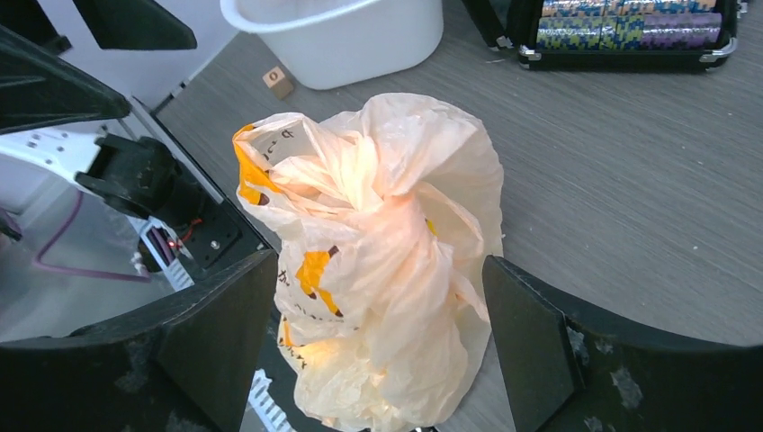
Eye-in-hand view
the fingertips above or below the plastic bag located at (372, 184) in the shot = below
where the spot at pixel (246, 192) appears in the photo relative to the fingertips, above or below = above
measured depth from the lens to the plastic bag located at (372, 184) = 205 millimetres
